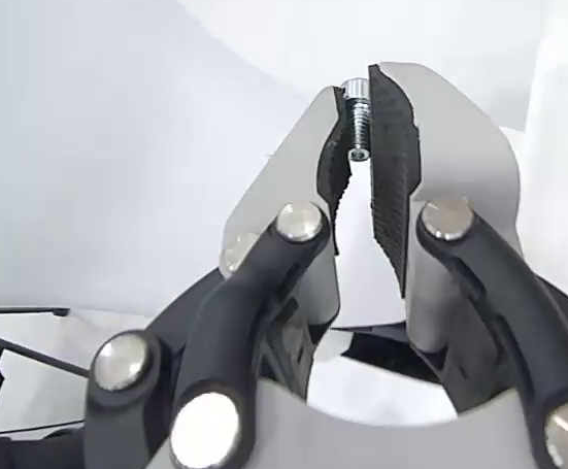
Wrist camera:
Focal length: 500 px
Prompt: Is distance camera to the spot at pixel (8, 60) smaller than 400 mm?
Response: Yes.

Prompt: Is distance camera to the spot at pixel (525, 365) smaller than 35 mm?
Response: No.

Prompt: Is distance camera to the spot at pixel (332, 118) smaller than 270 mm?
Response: Yes.

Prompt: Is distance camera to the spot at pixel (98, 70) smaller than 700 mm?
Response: Yes.

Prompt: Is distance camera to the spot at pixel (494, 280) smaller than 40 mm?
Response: No.

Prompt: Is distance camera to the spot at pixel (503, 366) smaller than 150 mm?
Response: Yes.

